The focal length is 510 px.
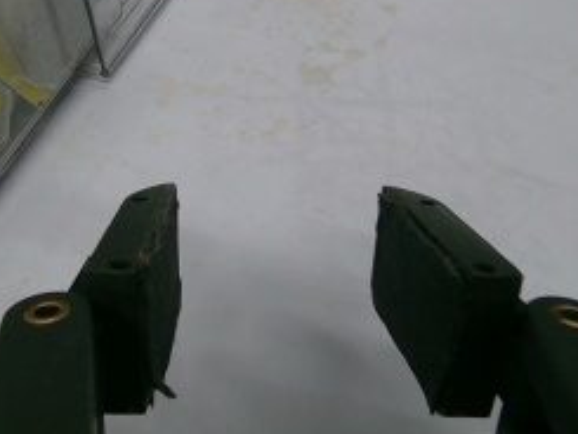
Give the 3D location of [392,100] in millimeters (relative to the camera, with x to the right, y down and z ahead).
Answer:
(33, -38, 172)

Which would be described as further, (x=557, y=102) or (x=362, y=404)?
(x=557, y=102)

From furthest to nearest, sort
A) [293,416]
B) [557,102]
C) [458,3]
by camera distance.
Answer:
[458,3], [557,102], [293,416]

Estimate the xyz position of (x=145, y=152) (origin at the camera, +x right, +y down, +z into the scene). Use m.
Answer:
(-0.044, -0.020, 0.152)

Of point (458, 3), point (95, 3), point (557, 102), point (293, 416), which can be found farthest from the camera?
point (458, 3)

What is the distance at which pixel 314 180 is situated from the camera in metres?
0.151

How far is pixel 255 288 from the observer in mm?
130

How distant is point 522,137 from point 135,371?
140 millimetres

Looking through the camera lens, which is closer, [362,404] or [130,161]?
[362,404]

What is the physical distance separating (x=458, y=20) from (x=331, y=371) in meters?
0.147

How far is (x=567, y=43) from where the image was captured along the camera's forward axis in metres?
0.196

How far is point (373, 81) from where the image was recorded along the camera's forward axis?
17.7 centimetres

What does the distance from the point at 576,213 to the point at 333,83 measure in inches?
3.22

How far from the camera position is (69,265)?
128 mm

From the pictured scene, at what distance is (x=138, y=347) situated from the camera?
0.073m

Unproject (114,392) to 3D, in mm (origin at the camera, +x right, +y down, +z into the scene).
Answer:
(-26, 26, 75)

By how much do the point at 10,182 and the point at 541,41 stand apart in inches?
7.42

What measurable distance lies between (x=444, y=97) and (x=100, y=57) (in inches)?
4.45

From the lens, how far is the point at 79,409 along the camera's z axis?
50 millimetres

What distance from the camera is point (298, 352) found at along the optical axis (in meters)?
0.122

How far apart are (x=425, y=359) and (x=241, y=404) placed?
0.049m

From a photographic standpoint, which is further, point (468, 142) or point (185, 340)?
point (468, 142)

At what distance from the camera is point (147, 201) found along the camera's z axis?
0.093 m
